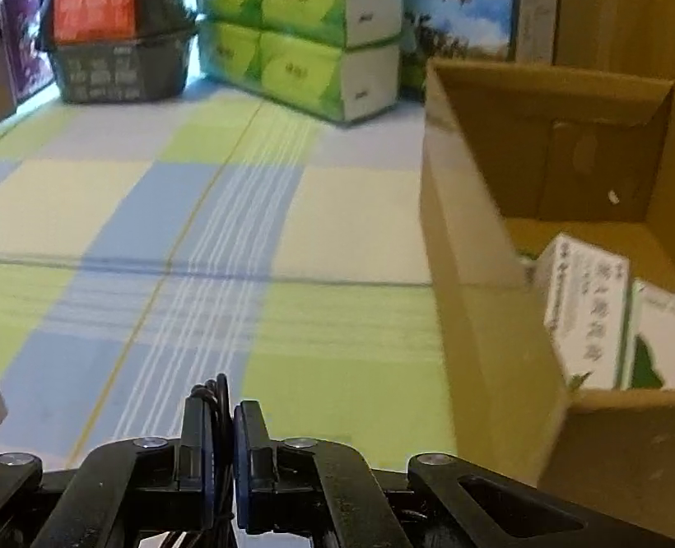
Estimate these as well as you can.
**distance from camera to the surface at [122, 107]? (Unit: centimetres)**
Around 70 centimetres.

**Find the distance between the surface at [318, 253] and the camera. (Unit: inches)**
Around 18 inches.

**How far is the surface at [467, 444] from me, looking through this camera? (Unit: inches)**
Around 11 inches.

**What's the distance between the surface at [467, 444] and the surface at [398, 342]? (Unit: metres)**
Around 0.11 metres.

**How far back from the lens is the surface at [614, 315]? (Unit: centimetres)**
Around 26 centimetres.

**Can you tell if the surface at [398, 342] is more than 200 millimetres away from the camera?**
Yes.

